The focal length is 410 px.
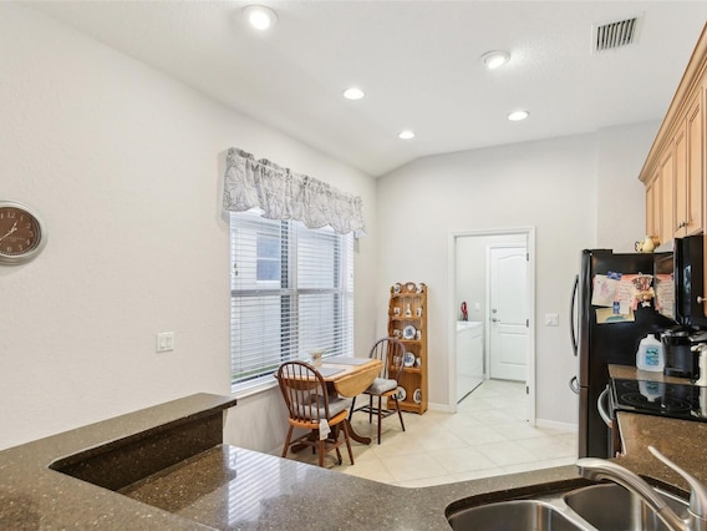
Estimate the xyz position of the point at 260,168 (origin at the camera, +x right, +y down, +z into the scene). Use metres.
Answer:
(-0.70, -0.73, 3.14)

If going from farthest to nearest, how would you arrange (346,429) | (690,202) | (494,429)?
(494,429) → (346,429) → (690,202)

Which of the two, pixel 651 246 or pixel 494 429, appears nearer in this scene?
pixel 651 246

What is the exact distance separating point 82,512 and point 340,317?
141 inches

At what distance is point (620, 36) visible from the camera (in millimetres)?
2228

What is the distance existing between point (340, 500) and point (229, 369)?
211 centimetres

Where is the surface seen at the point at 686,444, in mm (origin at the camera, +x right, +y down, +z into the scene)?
(1218, 653, 1442)

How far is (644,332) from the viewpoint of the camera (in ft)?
8.51

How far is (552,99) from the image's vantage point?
3.07 m

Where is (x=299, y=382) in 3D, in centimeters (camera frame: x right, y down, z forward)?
(-41, 88, 311)

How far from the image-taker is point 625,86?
2.82 meters

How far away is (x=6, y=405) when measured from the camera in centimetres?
181

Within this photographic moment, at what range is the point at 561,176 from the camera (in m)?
3.93

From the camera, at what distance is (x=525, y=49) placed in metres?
2.38

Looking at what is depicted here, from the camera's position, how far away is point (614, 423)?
6.52 ft

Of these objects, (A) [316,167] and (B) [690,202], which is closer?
(B) [690,202]

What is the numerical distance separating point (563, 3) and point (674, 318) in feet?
5.38

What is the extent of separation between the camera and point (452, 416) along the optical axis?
4336 mm

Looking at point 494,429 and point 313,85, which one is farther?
point 494,429

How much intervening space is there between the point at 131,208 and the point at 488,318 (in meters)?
5.00

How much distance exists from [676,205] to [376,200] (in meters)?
3.17

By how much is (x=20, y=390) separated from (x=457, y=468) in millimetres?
2813

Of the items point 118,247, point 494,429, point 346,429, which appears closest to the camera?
point 118,247
